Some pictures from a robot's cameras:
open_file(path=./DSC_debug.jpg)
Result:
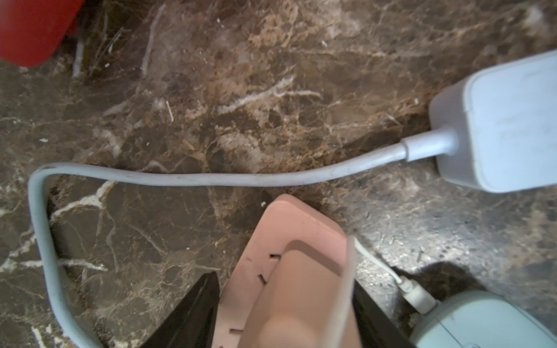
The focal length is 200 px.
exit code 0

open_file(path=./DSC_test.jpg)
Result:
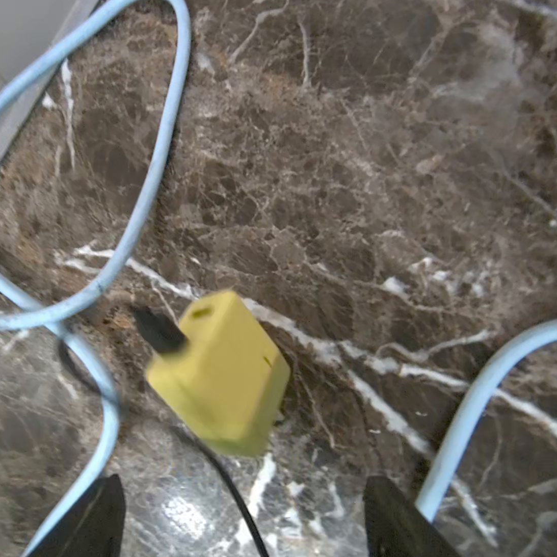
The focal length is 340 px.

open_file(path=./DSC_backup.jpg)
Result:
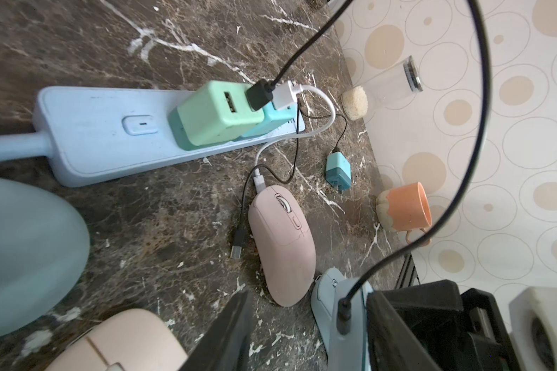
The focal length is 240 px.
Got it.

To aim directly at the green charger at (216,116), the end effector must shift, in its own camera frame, up.
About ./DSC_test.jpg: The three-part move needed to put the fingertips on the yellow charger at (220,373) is 1 cm left, 1 cm up and 4 cm forward.
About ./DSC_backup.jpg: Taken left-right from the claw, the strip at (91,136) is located 11 cm left.
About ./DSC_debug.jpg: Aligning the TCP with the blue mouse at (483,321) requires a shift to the right.
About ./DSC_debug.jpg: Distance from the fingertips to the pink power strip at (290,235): 3 cm.
